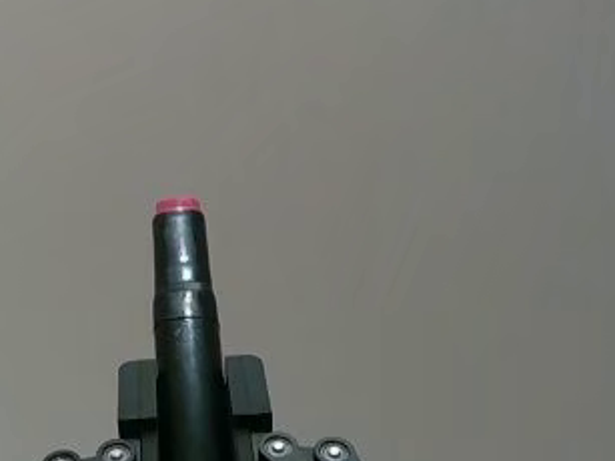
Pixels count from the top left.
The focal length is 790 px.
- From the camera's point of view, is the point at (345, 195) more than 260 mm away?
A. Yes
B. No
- A. Yes
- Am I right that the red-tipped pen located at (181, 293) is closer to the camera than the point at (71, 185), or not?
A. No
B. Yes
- B. Yes
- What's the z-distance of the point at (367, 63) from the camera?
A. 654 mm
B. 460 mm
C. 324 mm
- C. 324 mm
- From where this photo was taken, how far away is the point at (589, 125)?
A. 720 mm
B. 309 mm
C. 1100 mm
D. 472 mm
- B. 309 mm
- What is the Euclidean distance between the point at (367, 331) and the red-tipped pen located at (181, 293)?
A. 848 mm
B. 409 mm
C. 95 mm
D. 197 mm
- D. 197 mm
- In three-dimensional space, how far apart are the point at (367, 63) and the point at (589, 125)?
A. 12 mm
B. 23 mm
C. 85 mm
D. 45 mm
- C. 85 mm
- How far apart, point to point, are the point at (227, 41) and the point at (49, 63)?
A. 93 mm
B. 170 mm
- A. 93 mm
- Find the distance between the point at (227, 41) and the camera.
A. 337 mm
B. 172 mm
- A. 337 mm
